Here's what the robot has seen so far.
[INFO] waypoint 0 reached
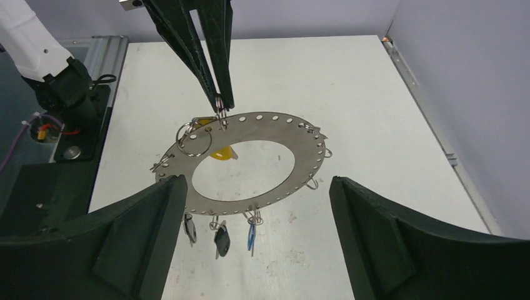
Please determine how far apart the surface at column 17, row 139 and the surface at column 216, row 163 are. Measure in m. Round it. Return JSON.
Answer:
{"value_m": 0.39}
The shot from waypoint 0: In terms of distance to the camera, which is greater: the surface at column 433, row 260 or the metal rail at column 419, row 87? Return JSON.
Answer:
{"value": "metal rail at column 419, row 87"}
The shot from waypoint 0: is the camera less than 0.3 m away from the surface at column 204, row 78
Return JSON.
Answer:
{"value": true}
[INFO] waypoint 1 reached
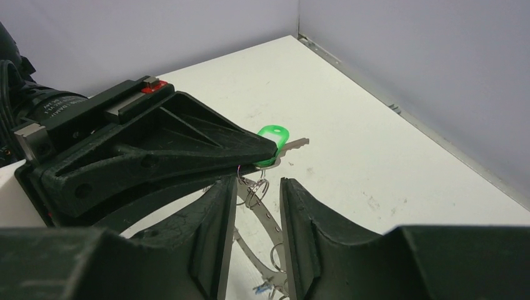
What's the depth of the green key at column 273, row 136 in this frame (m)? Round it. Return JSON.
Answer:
{"value_m": 0.19}
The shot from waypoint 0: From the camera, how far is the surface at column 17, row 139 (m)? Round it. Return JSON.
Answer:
{"value_m": 0.52}
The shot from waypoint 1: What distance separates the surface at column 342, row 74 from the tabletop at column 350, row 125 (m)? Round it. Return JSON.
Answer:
{"value_m": 0.19}
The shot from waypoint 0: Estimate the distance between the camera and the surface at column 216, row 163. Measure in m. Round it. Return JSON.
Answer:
{"value_m": 0.53}
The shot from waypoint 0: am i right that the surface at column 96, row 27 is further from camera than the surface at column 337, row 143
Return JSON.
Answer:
{"value": true}
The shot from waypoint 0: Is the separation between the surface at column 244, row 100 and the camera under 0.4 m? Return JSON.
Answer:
{"value": false}
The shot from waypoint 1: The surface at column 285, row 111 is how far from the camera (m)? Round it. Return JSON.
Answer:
{"value_m": 0.62}
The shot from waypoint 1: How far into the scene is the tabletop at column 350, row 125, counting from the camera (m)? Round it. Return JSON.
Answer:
{"value_m": 0.59}
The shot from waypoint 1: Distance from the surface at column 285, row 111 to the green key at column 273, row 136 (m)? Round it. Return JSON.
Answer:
{"value_m": 0.44}
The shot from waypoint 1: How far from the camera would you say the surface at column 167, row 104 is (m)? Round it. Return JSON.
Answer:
{"value_m": 0.18}
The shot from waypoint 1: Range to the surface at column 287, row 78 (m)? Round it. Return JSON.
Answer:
{"value_m": 0.71}
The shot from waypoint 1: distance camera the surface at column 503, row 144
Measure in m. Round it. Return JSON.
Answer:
{"value_m": 0.47}
